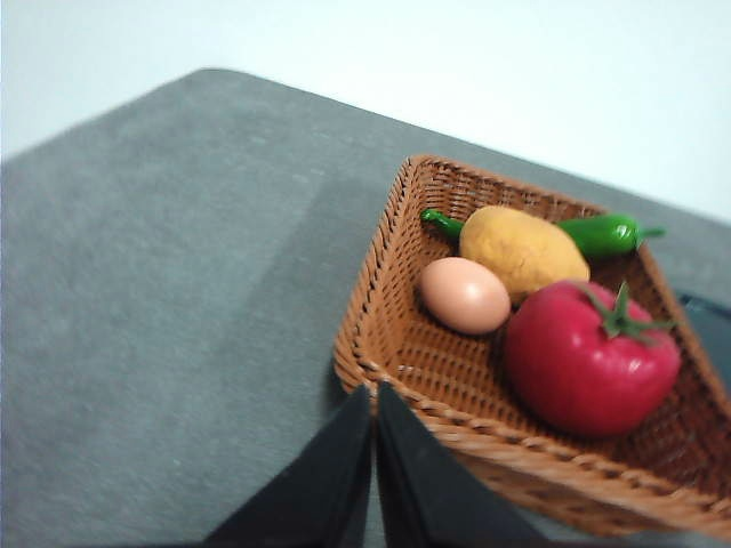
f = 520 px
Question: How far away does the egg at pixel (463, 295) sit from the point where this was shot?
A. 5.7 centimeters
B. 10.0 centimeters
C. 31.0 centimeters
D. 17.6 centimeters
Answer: C. 31.0 centimeters

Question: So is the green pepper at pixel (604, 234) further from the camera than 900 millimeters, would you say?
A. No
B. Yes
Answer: A. No

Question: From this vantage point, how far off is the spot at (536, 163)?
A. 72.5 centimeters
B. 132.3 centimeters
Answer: A. 72.5 centimeters

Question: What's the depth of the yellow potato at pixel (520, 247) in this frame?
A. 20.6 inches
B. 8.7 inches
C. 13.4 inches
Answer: C. 13.4 inches

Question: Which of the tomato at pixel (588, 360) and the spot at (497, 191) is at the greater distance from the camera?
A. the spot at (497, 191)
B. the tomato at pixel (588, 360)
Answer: A. the spot at (497, 191)

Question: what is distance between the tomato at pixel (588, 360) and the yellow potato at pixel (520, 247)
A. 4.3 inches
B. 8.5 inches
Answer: A. 4.3 inches

